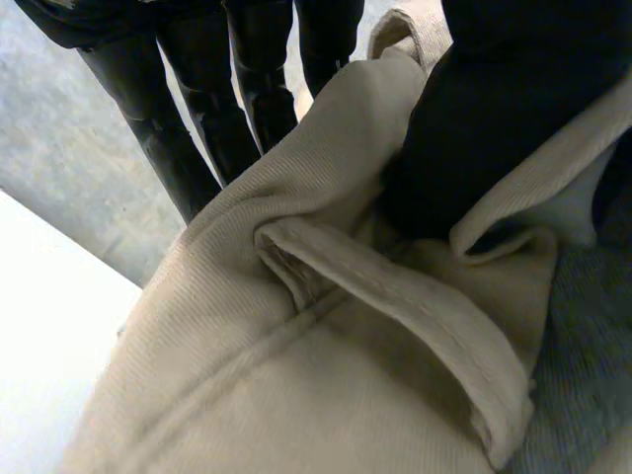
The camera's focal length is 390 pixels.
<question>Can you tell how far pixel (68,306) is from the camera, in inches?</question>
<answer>15.1 in</answer>
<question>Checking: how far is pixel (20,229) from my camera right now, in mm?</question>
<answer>398 mm</answer>
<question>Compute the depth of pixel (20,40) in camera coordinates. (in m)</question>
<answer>0.395 m</answer>
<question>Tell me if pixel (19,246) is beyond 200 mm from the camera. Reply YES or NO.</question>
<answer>YES</answer>
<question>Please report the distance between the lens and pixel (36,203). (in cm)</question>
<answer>43.2 cm</answer>
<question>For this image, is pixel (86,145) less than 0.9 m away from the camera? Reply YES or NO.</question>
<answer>YES</answer>
